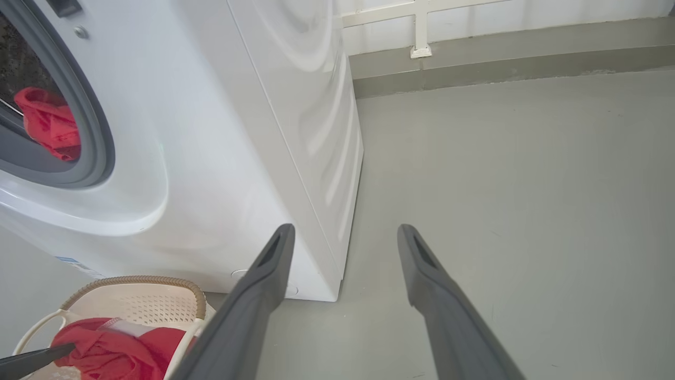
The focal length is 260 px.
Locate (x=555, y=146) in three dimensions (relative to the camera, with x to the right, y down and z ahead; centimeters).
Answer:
(48.5, -9.1, 55.5)

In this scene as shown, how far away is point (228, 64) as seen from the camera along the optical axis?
17.3cm

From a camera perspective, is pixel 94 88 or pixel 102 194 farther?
pixel 102 194

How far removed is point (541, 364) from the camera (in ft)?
1.03

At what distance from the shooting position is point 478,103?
73.0 cm

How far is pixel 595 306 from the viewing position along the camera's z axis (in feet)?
1.12

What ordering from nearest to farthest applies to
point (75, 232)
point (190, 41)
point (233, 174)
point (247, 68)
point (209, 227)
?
point (190, 41) → point (247, 68) → point (233, 174) → point (209, 227) → point (75, 232)

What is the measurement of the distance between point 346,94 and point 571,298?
0.49 meters

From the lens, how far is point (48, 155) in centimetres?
34.0

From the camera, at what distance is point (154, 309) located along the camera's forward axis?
458 mm

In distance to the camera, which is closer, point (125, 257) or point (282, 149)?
point (282, 149)

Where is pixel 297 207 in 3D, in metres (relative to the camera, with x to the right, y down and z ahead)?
(-0.040, 0.020, 0.278)

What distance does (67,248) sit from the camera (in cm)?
44.4

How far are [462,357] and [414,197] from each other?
518mm

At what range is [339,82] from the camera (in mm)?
457

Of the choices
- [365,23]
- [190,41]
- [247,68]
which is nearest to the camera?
[190,41]

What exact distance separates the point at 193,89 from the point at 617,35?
1131mm

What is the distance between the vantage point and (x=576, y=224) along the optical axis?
42.8cm

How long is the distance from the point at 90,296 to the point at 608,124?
1.10m

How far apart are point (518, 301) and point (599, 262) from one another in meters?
0.15

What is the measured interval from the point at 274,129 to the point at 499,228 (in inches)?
17.05

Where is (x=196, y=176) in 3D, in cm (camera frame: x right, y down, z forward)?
(-12.6, -1.1, 23.5)

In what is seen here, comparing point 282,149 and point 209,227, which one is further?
point 209,227
